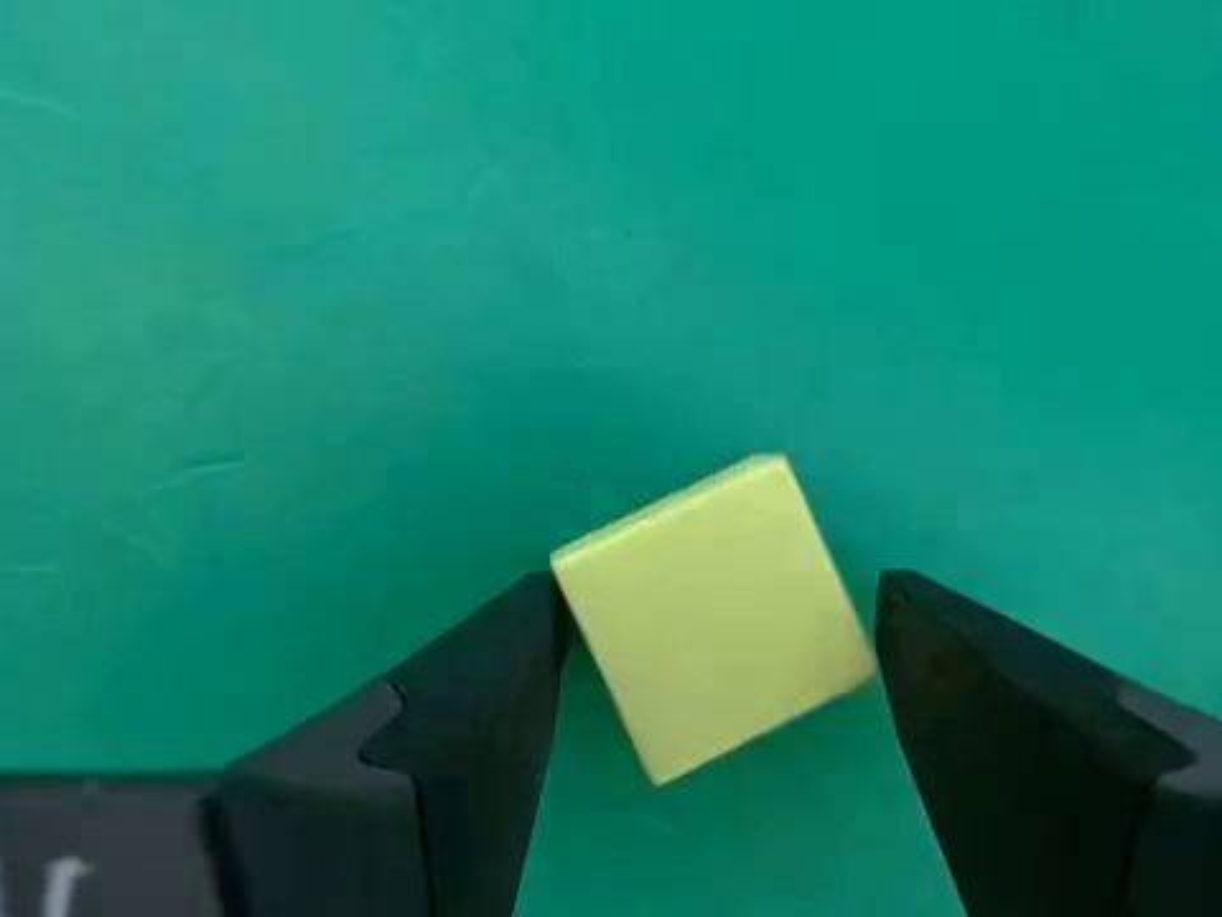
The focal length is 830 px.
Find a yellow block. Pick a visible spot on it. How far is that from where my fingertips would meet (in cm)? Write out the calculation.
Where the fingertips would meet: at (714, 606), depth ≈ 10.9 cm
Yellow block: at (714, 617), depth ≈ 9.5 cm
Ahead = object depth - fingertip depth = 9.5 - 10.9 = -1.4 cm
Right of the fingertips ≈ -0.1 cm
Down from the fingertips ≈ -0.1 cm
Total distance = sqrt(ahead^2 + right^2 + down^2) = sqrt((-1.4)^2 + (-0.1)^2 + (-0.1)^2) = 1.4 cm
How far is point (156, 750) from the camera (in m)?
0.099
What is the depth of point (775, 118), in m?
0.108
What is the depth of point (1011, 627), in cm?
8.4
